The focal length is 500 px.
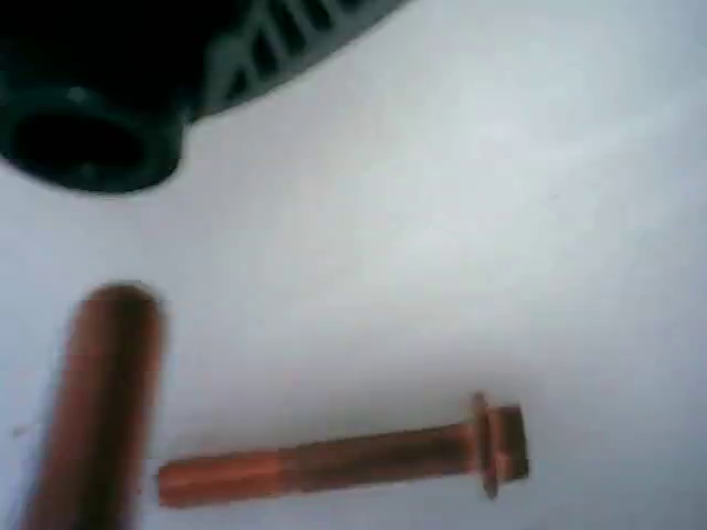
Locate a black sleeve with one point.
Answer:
(81, 135)

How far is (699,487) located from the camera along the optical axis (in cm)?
19.9

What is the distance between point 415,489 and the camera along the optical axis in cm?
18.7
